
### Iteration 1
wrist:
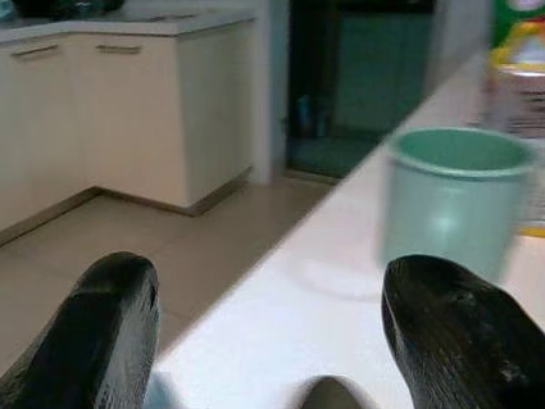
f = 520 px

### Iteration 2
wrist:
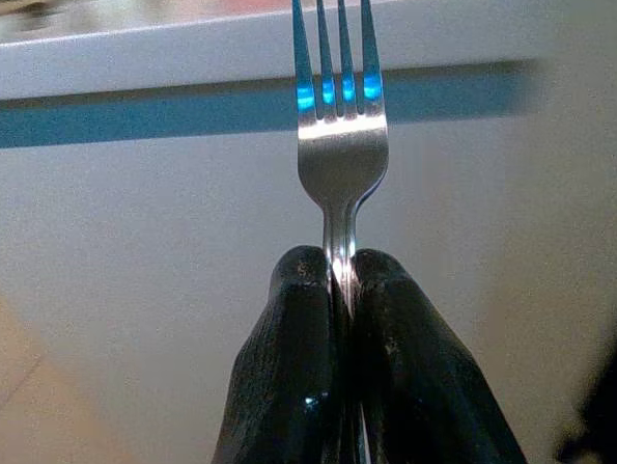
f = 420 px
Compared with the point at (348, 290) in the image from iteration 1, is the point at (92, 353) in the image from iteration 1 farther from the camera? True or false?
False
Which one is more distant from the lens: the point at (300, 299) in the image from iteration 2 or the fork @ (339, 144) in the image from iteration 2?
The fork @ (339, 144) in the image from iteration 2
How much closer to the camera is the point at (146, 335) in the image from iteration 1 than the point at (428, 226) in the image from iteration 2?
19.2 centimeters
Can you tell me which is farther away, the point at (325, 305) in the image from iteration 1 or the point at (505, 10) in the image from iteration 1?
The point at (505, 10) in the image from iteration 1
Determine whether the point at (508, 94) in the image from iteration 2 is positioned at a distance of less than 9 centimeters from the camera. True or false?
False
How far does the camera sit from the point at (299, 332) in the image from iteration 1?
27.5 centimeters
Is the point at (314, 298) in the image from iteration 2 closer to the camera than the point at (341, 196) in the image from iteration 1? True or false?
True
